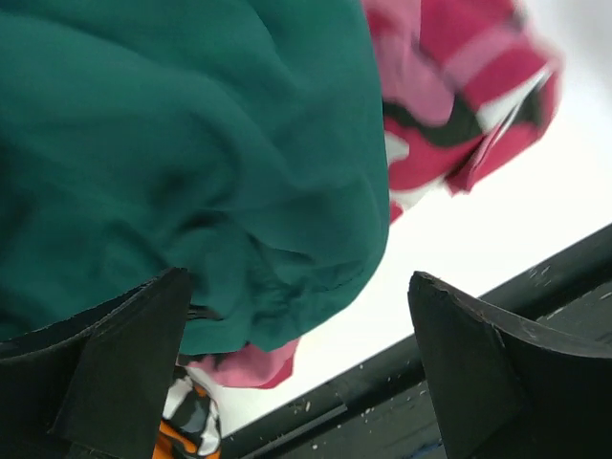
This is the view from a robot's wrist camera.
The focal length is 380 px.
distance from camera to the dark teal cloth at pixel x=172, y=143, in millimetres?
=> Somewhere near 164 mm.
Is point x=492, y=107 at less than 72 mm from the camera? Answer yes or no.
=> No.
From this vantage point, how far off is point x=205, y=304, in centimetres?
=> Roughly 20.3 cm.
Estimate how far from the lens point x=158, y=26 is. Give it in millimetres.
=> Depth: 153 mm.
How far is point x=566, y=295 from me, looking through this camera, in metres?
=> It's about 0.295 m away.
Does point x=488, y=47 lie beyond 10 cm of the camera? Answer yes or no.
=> Yes.
